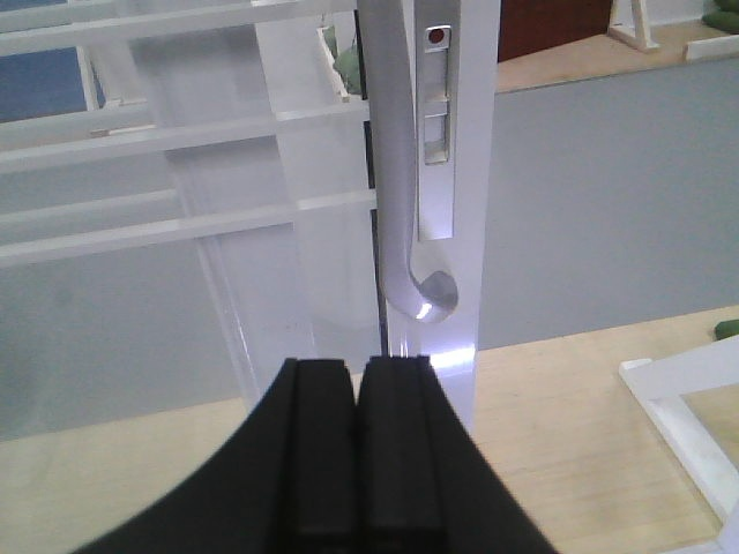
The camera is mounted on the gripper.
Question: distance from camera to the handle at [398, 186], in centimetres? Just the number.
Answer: 34.6

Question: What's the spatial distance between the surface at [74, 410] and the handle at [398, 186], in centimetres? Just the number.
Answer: 94.1

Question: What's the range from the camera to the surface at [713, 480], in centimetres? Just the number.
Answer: 103.6

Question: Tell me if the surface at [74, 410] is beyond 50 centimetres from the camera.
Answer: Yes.

